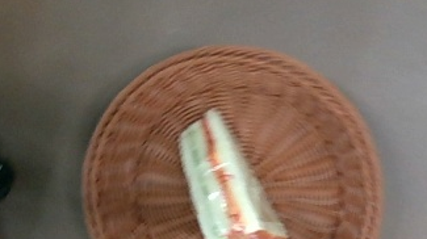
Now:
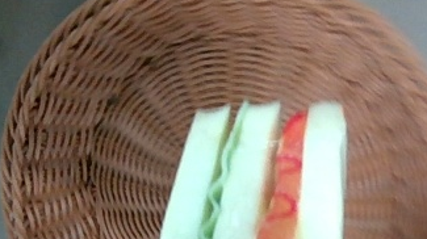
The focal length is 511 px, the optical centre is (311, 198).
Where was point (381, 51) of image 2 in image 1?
[285, 71]
